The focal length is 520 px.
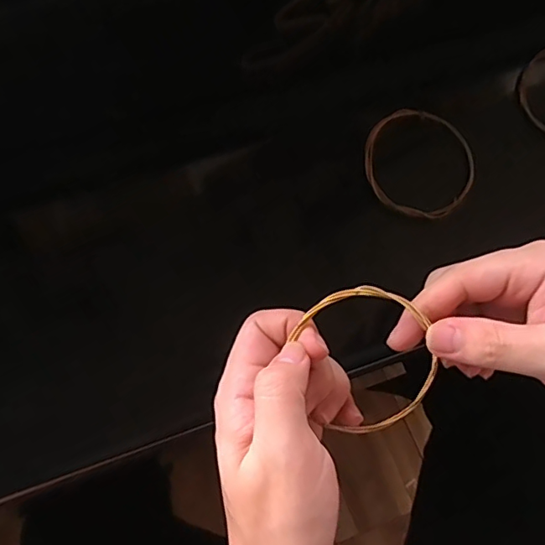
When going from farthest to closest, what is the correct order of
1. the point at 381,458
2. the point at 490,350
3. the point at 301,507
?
the point at 381,458 → the point at 490,350 → the point at 301,507

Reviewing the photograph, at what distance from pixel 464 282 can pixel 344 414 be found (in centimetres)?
8.9

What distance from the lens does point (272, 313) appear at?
0.245 metres

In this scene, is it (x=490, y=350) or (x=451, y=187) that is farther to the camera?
(x=451, y=187)

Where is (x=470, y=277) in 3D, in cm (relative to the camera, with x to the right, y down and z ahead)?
(8.9, 0.2, 23.4)

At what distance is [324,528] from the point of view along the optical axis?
20.5 cm

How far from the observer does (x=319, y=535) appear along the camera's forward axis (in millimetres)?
203

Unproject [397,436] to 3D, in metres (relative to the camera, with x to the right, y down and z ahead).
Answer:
(0.244, 0.321, 1.017)

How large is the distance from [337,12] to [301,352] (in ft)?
0.671

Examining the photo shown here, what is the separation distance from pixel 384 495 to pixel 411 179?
30.85 inches

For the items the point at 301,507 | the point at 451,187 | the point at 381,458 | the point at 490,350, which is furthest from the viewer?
the point at 381,458

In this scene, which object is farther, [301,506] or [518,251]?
[518,251]

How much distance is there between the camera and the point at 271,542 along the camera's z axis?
20.2 cm

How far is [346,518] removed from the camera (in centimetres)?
96.8

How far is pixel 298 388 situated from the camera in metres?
0.212

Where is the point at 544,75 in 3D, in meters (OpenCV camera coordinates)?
(0.185, -0.134, 0.353)

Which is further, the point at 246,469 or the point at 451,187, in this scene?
the point at 451,187

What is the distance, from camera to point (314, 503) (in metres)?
0.201

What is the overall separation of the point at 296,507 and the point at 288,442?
24 mm

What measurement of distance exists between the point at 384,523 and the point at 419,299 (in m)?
0.869

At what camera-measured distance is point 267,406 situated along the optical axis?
0.684 ft

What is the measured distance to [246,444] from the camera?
21.1cm

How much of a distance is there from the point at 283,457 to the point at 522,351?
10.8 cm
